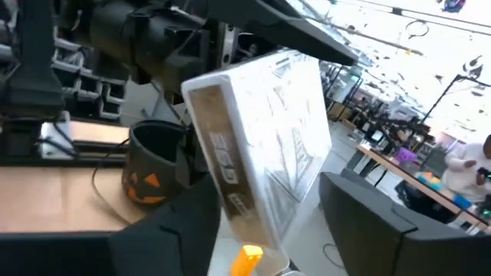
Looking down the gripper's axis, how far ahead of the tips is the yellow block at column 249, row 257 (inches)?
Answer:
8.7 in
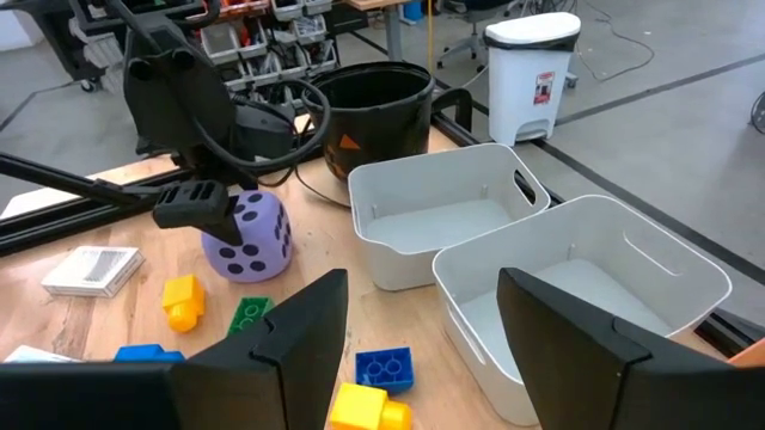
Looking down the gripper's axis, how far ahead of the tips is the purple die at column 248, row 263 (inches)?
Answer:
11.0 in
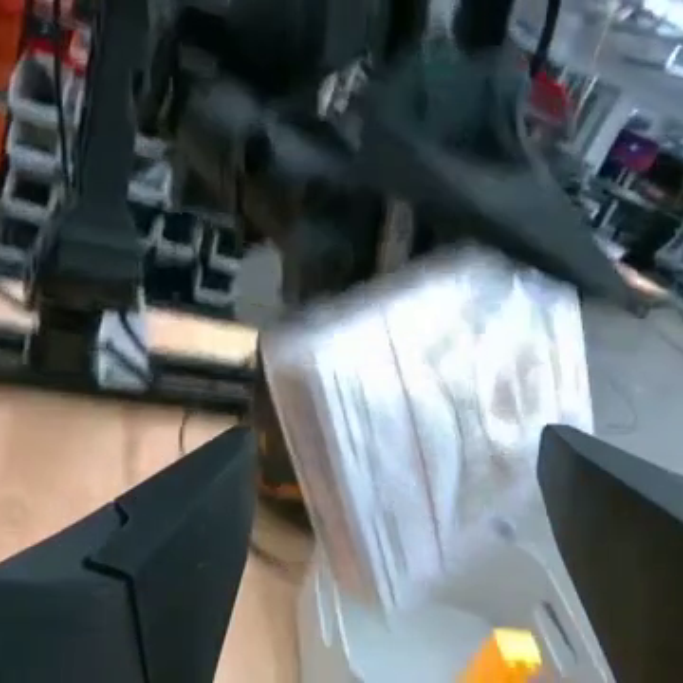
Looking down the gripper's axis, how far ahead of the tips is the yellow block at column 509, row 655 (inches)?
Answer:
8.6 in
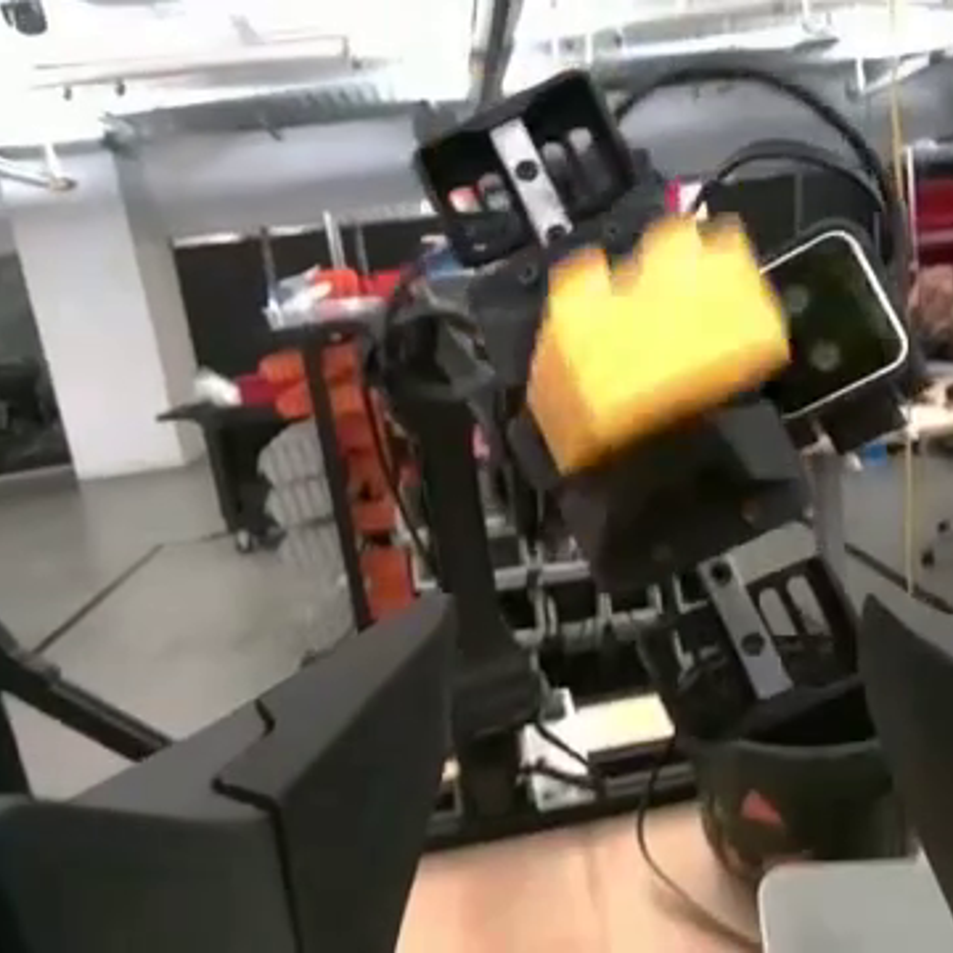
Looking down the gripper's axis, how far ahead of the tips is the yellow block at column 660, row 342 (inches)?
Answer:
2.3 in
